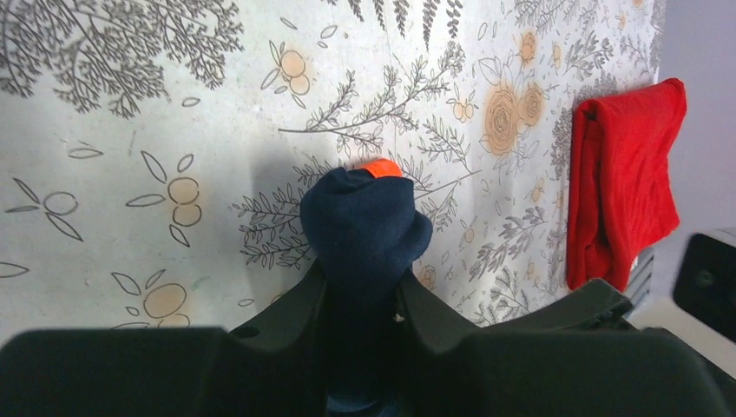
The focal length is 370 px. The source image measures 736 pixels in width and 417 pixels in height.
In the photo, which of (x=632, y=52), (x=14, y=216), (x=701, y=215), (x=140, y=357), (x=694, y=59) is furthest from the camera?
(x=701, y=215)

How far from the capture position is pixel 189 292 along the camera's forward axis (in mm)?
127

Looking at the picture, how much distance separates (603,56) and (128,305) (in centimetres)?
40.5

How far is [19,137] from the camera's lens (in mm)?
94

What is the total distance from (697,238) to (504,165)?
10.9 centimetres

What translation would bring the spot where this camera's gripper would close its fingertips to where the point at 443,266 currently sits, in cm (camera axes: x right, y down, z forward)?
(4.5, 1.3, 7.2)

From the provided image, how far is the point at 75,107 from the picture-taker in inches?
3.93

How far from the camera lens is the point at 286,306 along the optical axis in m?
0.091

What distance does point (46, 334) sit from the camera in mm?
34

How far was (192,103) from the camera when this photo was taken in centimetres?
11.9

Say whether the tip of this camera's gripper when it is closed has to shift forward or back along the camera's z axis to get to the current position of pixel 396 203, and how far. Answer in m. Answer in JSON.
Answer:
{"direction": "back", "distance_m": 0.030}

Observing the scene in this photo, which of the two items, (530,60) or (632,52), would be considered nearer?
(530,60)

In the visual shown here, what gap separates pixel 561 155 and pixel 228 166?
27.7 cm

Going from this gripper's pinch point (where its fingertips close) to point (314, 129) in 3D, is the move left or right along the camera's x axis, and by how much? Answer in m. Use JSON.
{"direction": "left", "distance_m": 0.020}

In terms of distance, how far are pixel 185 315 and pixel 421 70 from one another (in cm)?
15.0

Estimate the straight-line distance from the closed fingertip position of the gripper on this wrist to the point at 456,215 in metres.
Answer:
0.093

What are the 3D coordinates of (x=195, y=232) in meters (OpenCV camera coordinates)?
(-0.059, 0.007, 0.125)

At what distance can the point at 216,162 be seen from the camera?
0.415ft

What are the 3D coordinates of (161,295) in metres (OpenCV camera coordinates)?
(-0.068, 0.027, 0.121)

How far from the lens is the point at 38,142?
0.315 ft

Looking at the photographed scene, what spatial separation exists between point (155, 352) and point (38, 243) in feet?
0.315

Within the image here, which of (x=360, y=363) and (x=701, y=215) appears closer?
(x=360, y=363)

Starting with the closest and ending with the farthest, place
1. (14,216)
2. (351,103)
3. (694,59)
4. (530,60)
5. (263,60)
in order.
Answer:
(14,216), (263,60), (351,103), (530,60), (694,59)

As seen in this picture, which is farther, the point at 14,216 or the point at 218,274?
the point at 218,274

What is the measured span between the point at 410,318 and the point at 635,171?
381 millimetres

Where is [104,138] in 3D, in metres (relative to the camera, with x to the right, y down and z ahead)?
(-0.075, -0.021, 0.105)

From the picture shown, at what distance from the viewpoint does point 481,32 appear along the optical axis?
213mm
